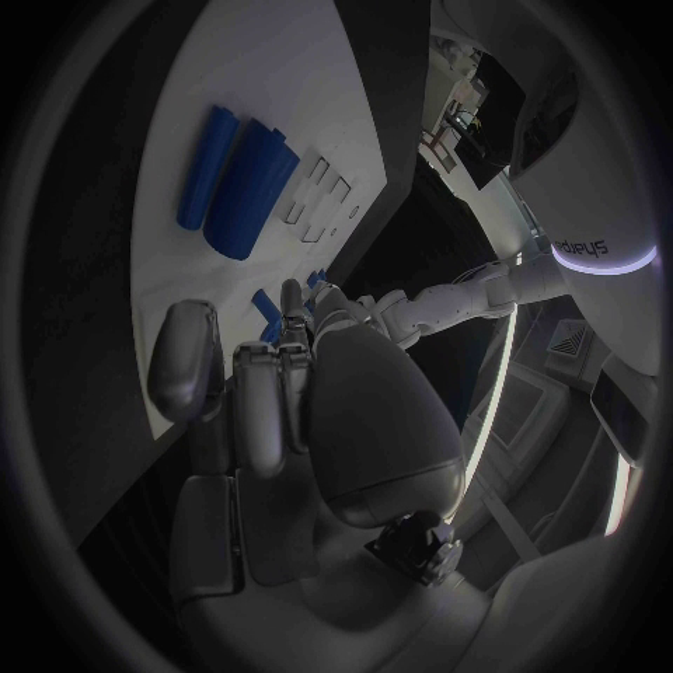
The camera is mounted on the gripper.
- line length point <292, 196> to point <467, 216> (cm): 190.8
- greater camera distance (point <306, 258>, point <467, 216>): point <467, 216>
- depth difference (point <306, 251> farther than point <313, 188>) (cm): 10.7
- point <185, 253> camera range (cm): 9.2
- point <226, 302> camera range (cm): 16.3
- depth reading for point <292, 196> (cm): 13.8
